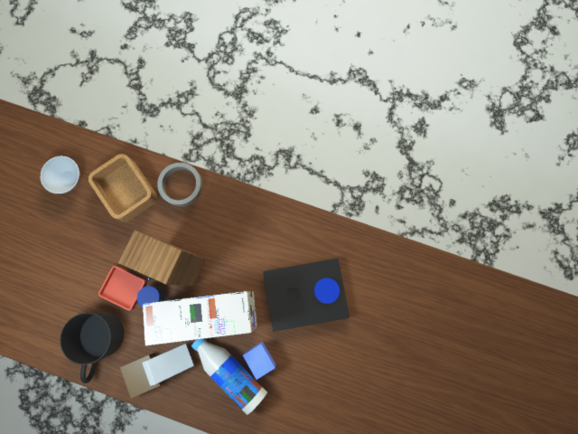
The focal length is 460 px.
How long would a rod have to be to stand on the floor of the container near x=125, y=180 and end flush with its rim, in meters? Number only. 0.040
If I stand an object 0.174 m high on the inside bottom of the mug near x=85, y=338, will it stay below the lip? Nope
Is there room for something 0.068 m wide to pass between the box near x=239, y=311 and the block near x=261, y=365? Nope
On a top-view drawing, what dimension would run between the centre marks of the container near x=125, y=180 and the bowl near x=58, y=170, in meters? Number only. 0.139
